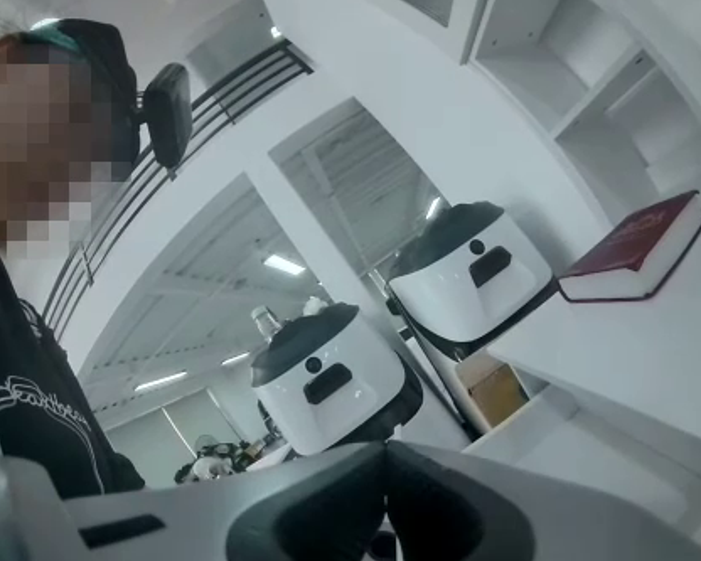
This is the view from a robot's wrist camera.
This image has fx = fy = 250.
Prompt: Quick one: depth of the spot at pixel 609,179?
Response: Somewhere near 35.1 cm.

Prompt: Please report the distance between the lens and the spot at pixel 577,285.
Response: It's 27.5 cm away.

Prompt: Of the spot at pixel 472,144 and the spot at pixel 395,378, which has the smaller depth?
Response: The closer one is the spot at pixel 395,378.

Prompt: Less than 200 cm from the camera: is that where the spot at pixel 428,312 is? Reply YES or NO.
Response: YES

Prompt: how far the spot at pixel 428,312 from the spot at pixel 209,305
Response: Looks like 346.2 cm.

